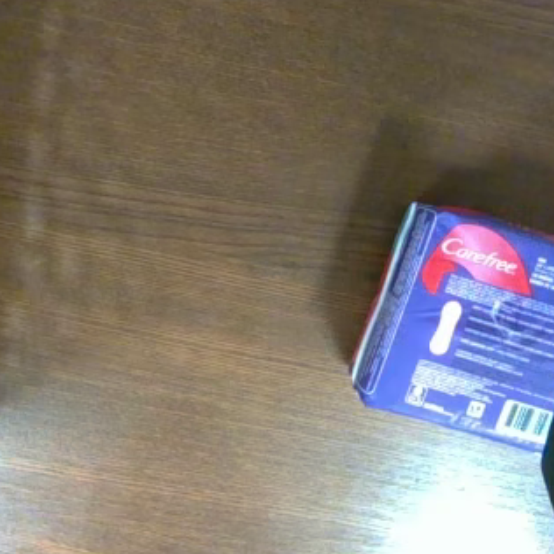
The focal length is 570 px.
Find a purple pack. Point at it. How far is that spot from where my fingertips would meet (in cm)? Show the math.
Where the fingertips would meet: pixel (264, 442), depth ~ 9.5 cm
Purple pack: pixel (504, 300), depth ~ 30.3 cm
Ahead = object depth - fingertip depth = 30.3 - 9.5 = 20.8 cm
Right of the fingertips ~ 12.6 cm
Down from the fingertips ~ -0.2 cm
Distance = sqrt(ahead**2 + right**2 + down**2) = sqrt(20.8**2 + 12.6**2 + (-0.2)**2) = 24.3 cm
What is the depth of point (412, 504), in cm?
38.2
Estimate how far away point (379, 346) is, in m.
0.315
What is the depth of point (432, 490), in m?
0.380
